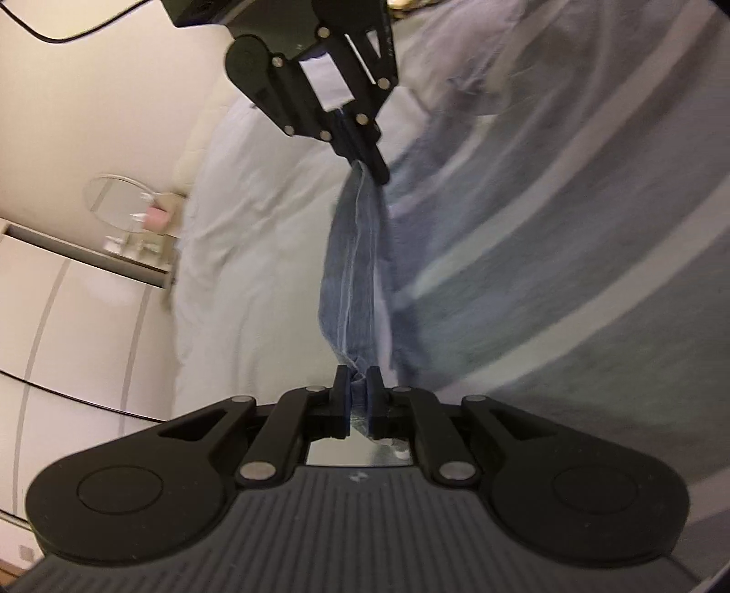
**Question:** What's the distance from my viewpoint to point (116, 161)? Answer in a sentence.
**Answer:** From where the picture was taken, point (116, 161) is about 48.2 inches away.

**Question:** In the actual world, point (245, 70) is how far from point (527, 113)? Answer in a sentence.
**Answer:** A string stretched from point (245, 70) to point (527, 113) would measure 5.7 inches.

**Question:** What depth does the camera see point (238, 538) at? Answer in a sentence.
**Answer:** The distance from the camera to point (238, 538) comes out to 1.6 inches.

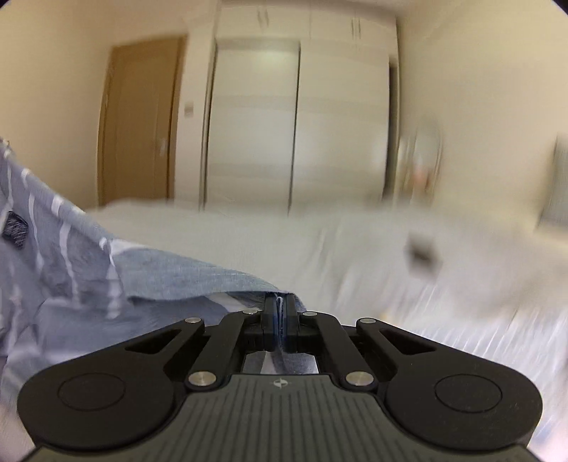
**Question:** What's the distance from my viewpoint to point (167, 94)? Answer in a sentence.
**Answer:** From where the picture was taken, point (167, 94) is about 80.4 inches away.

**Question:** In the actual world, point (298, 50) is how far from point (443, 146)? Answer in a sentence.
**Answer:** A string stretched from point (298, 50) to point (443, 146) would measure 63.1 inches.

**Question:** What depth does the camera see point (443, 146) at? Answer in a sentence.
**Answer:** The distance from the camera to point (443, 146) comes out to 59.0 inches.

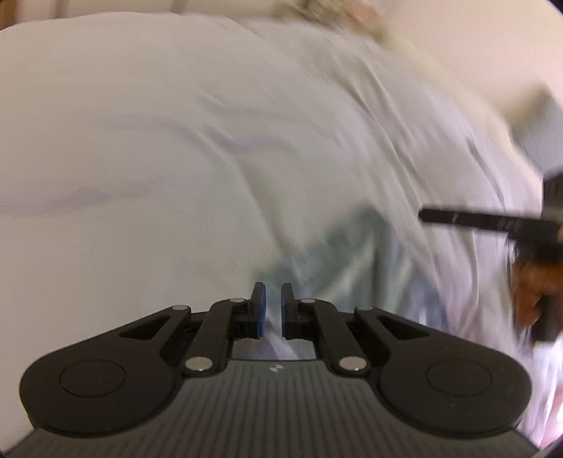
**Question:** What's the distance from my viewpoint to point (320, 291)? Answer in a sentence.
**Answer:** From where the picture was taken, point (320, 291) is about 8.0 inches away.

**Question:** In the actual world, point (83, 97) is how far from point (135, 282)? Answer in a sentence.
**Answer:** A string stretched from point (83, 97) to point (135, 282) would measure 9.4 inches.

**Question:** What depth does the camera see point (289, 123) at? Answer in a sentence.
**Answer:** The distance from the camera to point (289, 123) comes out to 12.8 inches.

